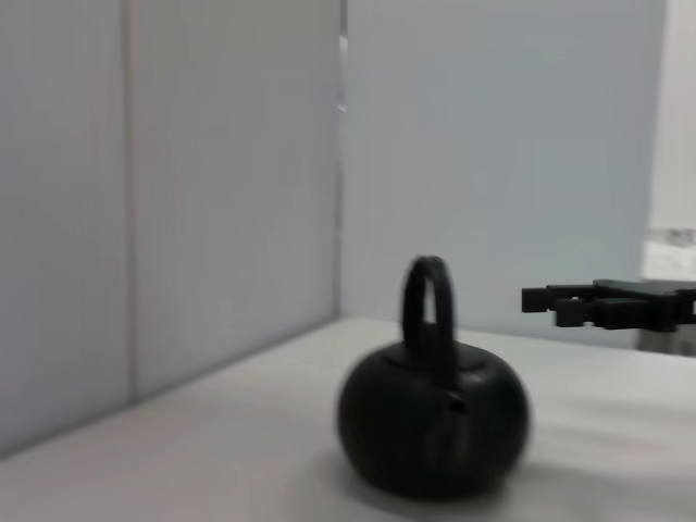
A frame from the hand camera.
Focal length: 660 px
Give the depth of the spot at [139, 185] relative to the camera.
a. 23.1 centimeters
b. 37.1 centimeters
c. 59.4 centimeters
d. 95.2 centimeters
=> c
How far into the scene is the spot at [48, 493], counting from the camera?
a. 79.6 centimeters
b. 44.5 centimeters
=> b
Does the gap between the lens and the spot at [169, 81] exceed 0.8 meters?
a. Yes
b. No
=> b
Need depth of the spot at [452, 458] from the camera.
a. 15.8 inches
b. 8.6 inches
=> a
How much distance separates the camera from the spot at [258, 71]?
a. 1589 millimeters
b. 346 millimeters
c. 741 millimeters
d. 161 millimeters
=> c
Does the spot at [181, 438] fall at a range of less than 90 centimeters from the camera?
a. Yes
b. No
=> a
